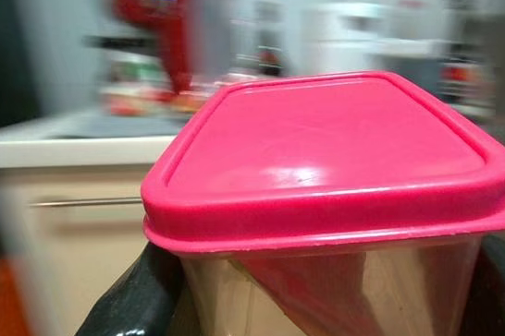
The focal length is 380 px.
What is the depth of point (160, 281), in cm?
6.6
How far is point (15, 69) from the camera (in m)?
0.84
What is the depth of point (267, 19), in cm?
94.4
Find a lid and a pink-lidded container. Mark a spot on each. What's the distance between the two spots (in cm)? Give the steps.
Lid: at (347, 158), depth ≈ 6.7 cm
Pink-lidded container: at (324, 206), depth ≈ 5.6 cm
Difference across the image ≈ 0.9 cm
Depth difference = 6.7 - 5.6 = 1.1 cm
Distance = sqrt(difference across the image^2 + depth difference^2) = sqrt(0.9^2 + 1.1^2) = 1.4 cm
